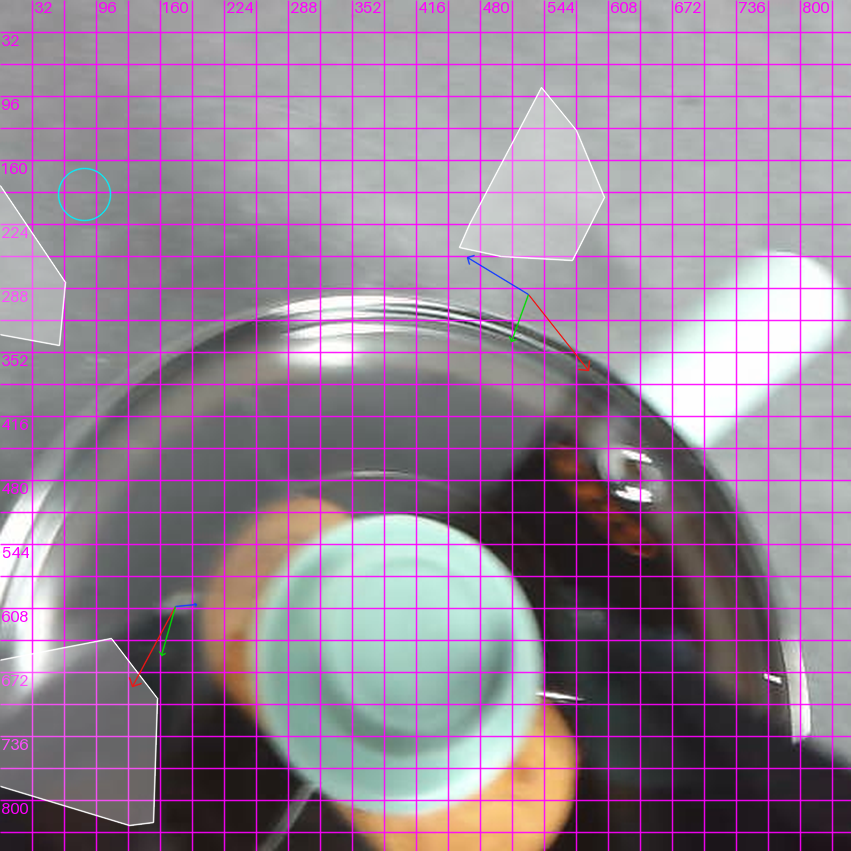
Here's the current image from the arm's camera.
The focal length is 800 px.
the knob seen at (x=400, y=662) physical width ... 48 millimeters
